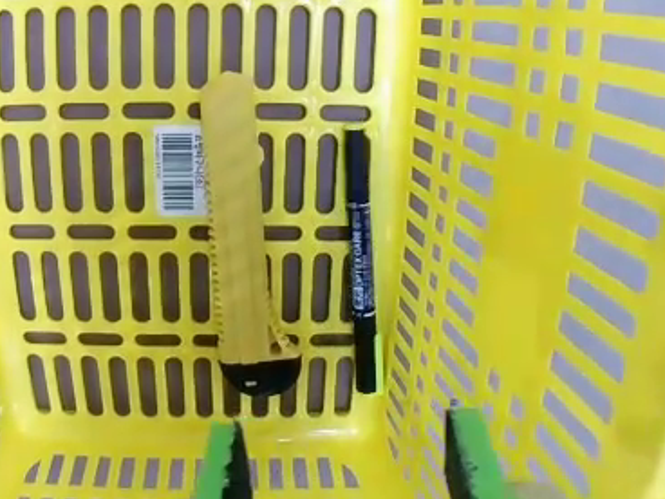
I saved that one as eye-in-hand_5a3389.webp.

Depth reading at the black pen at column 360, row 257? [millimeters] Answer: 288
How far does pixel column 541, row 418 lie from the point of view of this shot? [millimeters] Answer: 178
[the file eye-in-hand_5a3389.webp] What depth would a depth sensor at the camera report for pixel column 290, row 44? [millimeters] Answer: 260
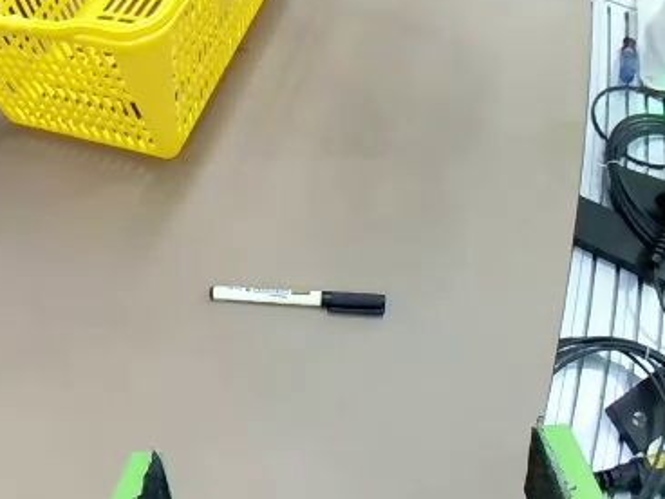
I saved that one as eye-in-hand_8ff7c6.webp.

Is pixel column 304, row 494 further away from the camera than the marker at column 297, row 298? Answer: no
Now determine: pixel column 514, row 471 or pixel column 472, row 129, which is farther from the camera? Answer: pixel column 472, row 129
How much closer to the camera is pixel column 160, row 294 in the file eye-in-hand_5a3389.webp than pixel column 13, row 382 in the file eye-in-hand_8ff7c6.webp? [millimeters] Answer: 179
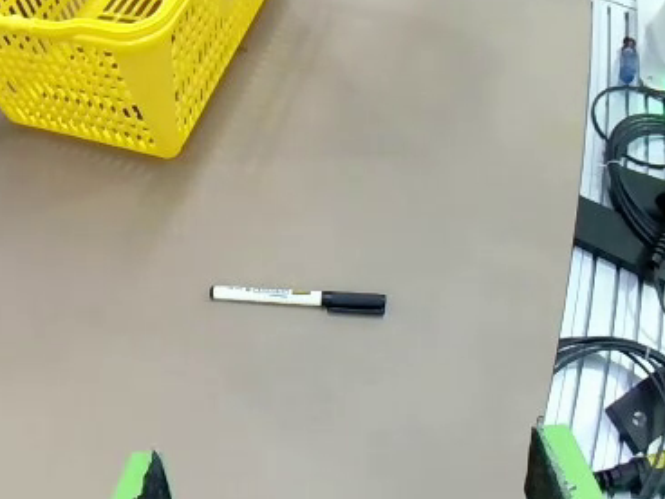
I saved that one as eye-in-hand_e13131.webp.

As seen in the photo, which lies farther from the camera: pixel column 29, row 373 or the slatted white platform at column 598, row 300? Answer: slatted white platform at column 598, row 300
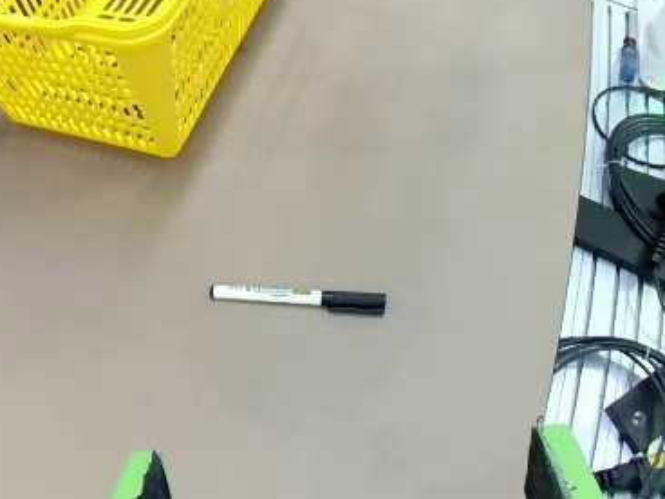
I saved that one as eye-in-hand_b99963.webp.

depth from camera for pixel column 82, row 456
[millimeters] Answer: 443
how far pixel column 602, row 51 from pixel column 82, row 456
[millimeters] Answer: 846
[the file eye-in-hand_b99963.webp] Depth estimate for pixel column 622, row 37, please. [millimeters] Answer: 896
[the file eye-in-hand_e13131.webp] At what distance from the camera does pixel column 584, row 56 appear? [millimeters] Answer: 662
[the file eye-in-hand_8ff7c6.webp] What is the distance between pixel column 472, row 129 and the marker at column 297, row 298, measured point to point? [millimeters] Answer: 242
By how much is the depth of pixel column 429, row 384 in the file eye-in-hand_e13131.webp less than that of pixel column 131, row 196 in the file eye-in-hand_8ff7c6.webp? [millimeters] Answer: 76
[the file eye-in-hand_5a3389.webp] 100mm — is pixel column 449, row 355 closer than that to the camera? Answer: no
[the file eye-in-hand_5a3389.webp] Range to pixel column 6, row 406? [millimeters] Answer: 291
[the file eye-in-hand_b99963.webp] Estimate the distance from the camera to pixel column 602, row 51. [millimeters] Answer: 872
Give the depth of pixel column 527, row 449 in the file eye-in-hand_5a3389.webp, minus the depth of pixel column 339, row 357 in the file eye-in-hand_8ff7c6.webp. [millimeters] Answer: -306
